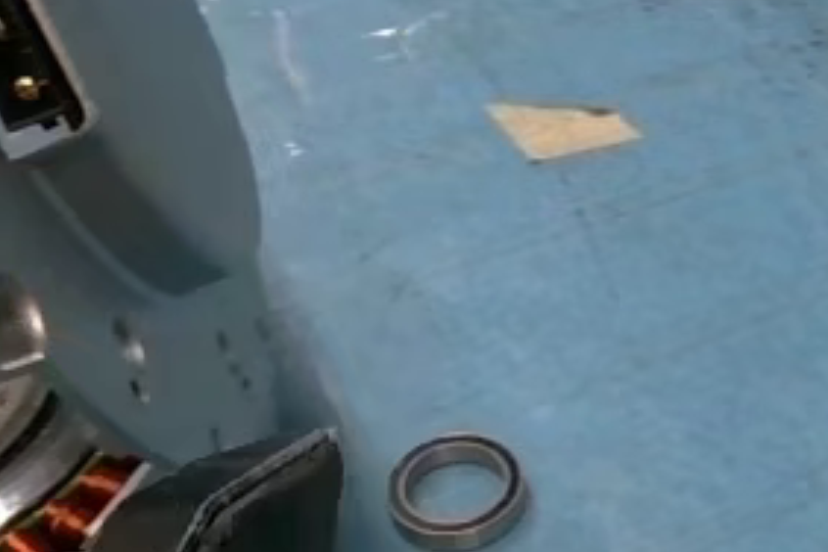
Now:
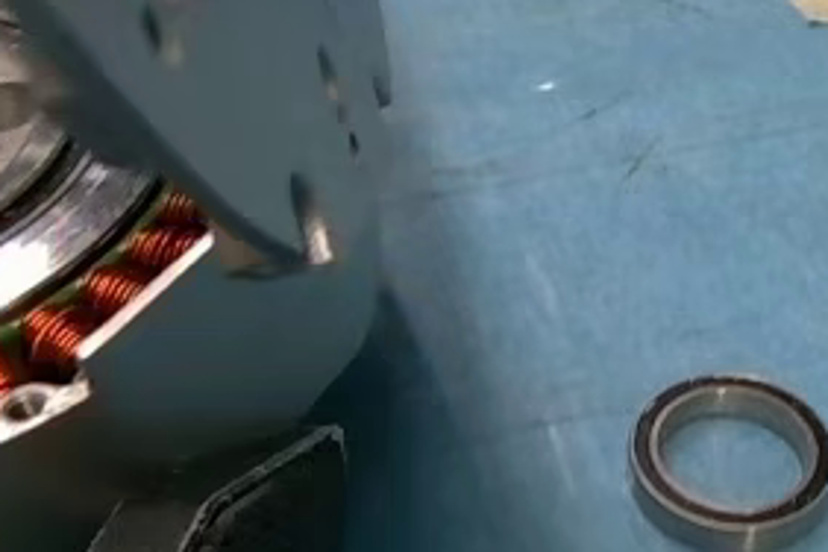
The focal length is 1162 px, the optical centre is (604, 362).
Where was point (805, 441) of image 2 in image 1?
[503, 471]
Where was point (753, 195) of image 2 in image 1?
[481, 302]
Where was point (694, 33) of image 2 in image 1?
[444, 182]
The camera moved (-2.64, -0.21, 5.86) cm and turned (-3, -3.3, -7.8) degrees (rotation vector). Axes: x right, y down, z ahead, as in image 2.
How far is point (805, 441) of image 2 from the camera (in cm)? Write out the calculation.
Match in image 1: (503, 471)
Lens distortion: small
Without the rotation = (503, 471) rotated by (3, 3.3, 7.8) degrees = (561, 400)
Disparity in x = 561 − 805 = -244 px
Pixels from centre = 561 − 604 = -43 px
Depth = (focal length × move right − pixels from centre × move ahead) / disparity = (1162 × (-2.64) − (-43) × 5.86) / (-244) = (-3067.68 − (-251.98)) / (-244) = -2815.7 / (-244) = 11.5 cm
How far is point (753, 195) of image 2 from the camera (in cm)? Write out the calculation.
Match in image 1: (481, 302)
Lens distortion: small
Without the rotation = (481, 302) rotated by (3, 3.3, 7.8) degrees = (561, 230)
Disparity in x = 561 − 753 = -192 px
Pixels from centre = 561 − 604 = -43 px
Depth = (focal length × move right − pixels from centre × move ahead) / disparity = (1162 × (-2.64) − (-43) × 5.86) / (-192) = (-3067.68 − (-251.98)) / (-192) = -2815.7 / (-192) = 14.7 cm
